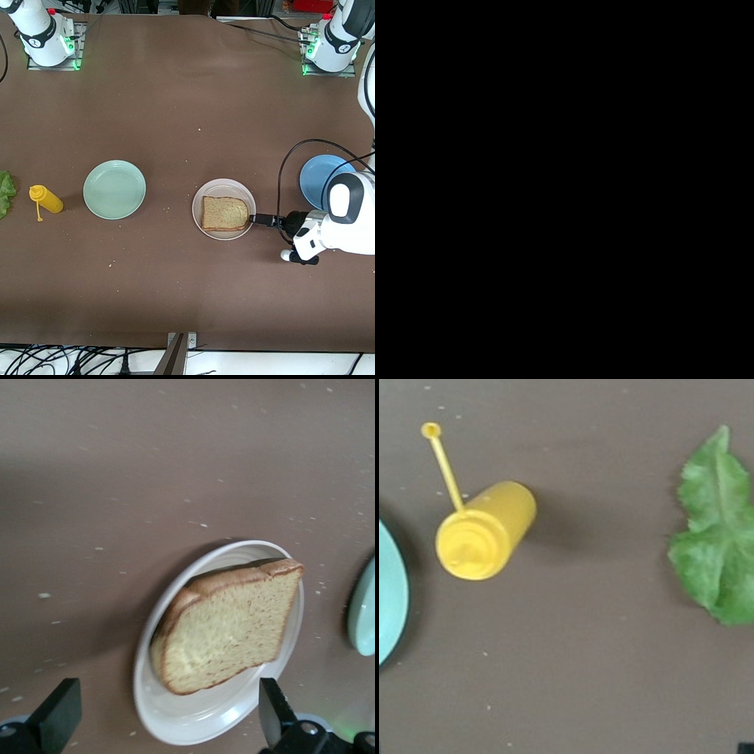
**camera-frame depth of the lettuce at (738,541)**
51.4 cm.

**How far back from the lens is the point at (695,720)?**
57.5 cm.

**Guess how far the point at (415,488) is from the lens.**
53.7 cm.

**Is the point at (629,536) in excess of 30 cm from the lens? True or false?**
True.

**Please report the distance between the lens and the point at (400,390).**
51.5 cm.

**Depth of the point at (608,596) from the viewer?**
54.9 cm.

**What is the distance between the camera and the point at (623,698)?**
57.5 cm.

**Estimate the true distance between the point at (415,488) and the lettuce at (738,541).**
28.5 cm.

